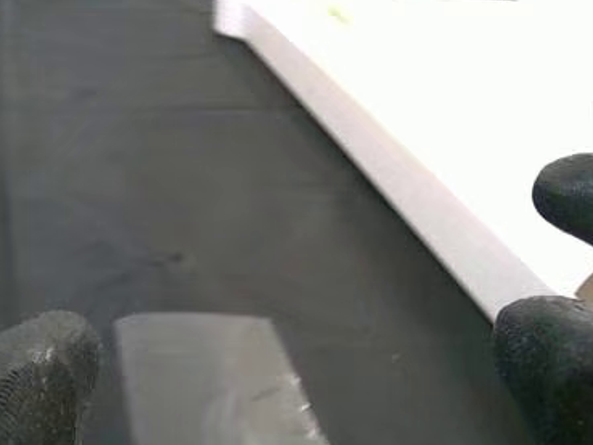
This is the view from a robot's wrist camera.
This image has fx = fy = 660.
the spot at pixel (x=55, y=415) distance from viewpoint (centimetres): 8
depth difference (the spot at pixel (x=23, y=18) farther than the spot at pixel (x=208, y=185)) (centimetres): 18
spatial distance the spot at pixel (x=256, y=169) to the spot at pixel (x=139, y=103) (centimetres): 10
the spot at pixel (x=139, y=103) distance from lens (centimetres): 42
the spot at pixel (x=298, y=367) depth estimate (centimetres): 25
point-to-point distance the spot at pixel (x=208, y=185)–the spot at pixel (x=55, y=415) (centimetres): 27
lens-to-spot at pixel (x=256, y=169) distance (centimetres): 37
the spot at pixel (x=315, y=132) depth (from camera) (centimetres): 42
